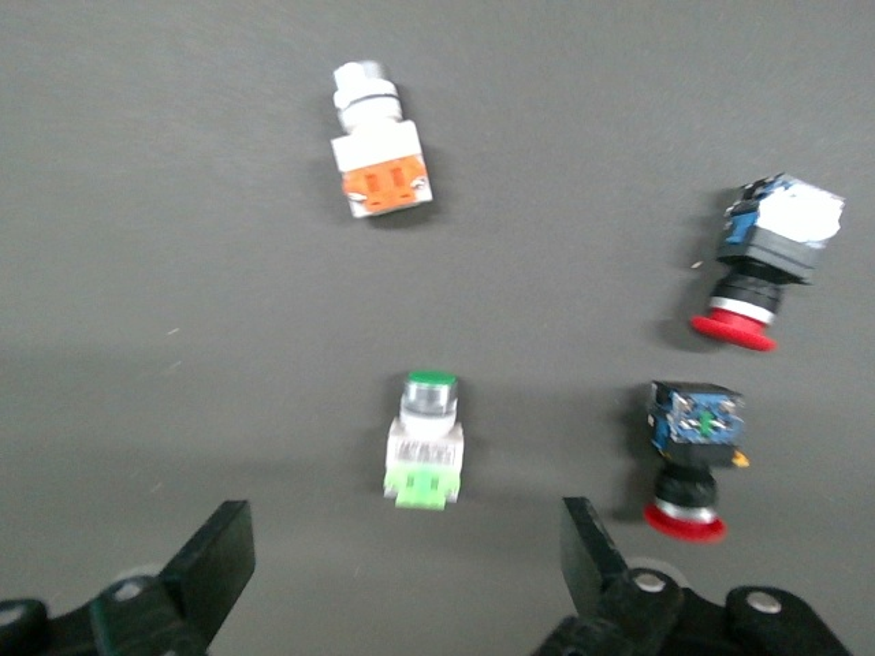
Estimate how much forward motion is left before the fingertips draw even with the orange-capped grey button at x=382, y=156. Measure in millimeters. 80 millimeters
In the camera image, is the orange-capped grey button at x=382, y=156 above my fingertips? yes
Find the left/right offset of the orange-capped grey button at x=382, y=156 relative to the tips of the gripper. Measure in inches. left by 0.6 inches
